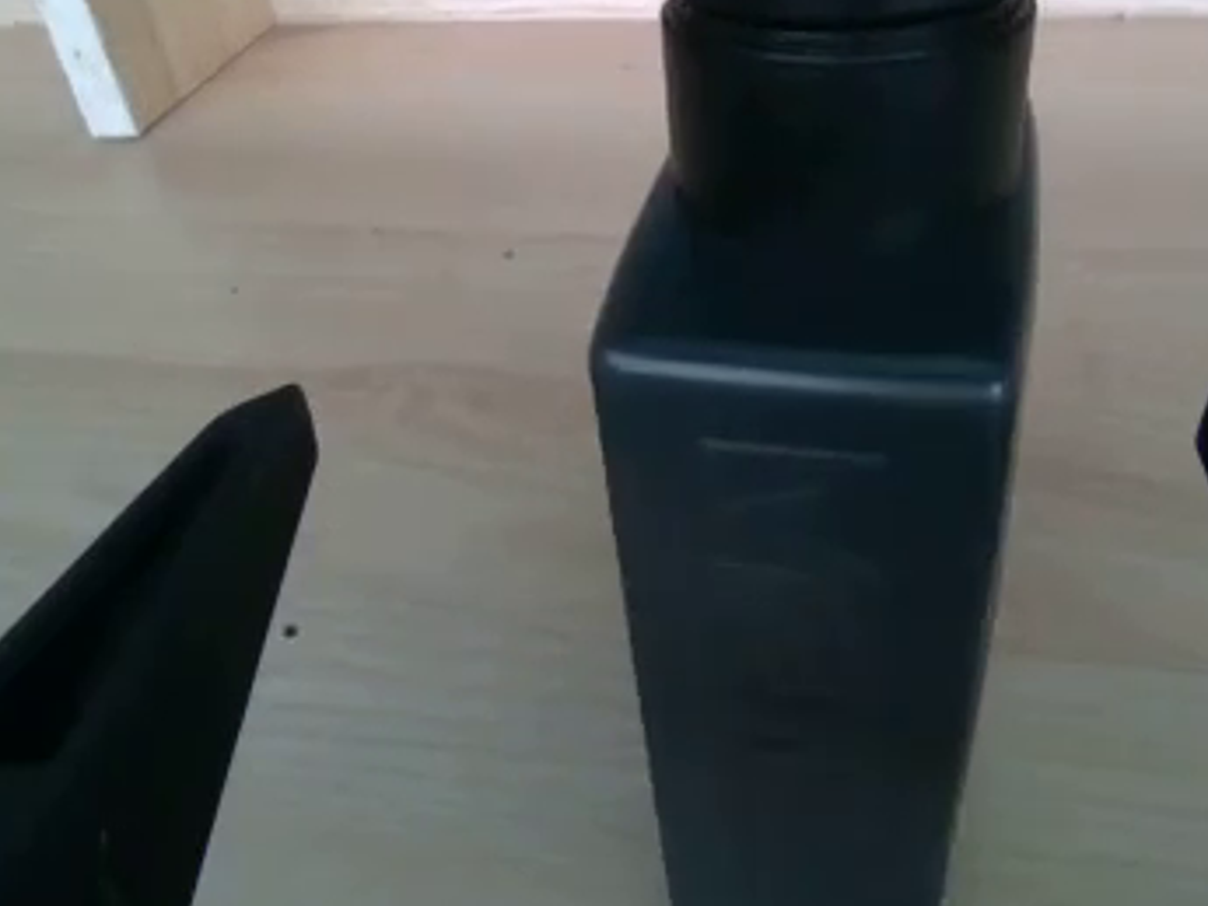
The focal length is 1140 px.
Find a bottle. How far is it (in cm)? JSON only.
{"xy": [845, 592], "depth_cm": 10.1}
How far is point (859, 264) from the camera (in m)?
0.094
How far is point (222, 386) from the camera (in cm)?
26.8
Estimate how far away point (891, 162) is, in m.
0.092
